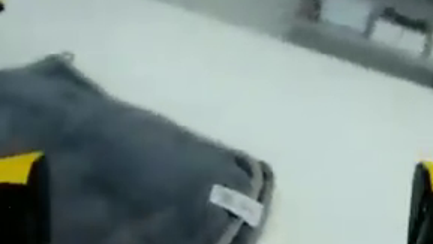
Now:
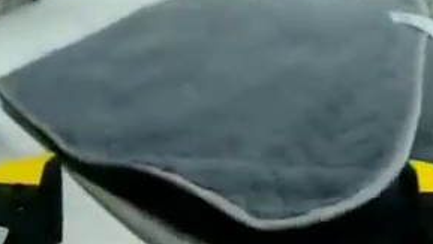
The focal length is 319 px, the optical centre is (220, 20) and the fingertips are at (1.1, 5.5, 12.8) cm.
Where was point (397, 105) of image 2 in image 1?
out of view
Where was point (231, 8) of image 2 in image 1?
[68, 117]
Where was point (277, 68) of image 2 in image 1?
[70, 220]
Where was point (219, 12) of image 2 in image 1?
[56, 118]
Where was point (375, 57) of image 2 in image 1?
out of view
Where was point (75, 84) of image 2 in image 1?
out of view
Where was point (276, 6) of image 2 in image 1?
[110, 135]
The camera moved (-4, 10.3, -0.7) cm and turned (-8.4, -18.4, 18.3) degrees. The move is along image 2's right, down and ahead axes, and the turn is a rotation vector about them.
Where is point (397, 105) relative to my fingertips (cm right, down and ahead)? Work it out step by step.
Match in image 1: out of view, so can't triangulate
Depth by eye: about 15.8 cm
Right of the camera: about 10.2 cm
Down from the camera: about 4.9 cm
Offset = (right, down, depth) - fingertips = (10.2, 4.9, 15.8) - (1.1, 5.5, 12.8) = (9.1, -0.6, 3.0) cm
Would the fingertips close on that exact spot? no
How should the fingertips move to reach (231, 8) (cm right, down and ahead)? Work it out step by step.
Match in image 1: (68, 117)
Lens distortion: too large to triangulate
Depth by eye: about 36.7 cm
Right of the camera = (x - centre x) * depth / focal length = (231 - 220) * 36.7 / 319 = 1.3 cm
Down from the camera = (y - centre y) * depth / focal length = (8 - 20) * 36.7 / 319 = -1.4 cm
Offset = (right, down, depth) - fingertips = (1.3, -1.4, 36.7) - (1.1, 5.5, 12.8) = (0.2, -6.9, 23.9) cm
Would the fingertips close on that exact spot? no
